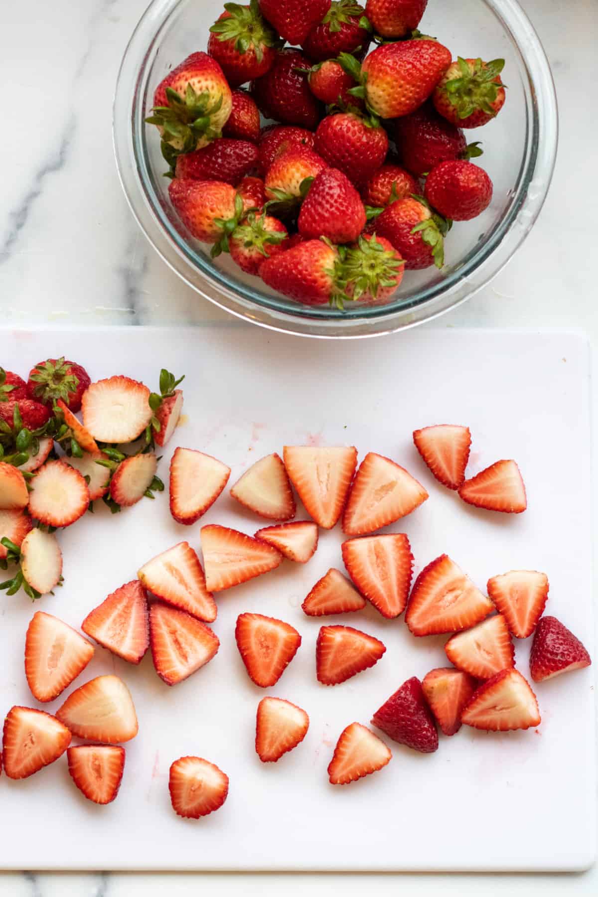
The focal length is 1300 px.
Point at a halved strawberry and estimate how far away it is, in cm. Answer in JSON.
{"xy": [53, 656], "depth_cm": 56.0}
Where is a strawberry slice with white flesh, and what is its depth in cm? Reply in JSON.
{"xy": [380, 495], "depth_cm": 56.6}
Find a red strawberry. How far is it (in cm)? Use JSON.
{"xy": [445, 600], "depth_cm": 56.5}
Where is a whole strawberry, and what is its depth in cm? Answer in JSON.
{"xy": [471, 91], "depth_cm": 51.3}
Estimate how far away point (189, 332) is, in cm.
57.3
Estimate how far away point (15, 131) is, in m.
0.58
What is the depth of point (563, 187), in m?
0.58
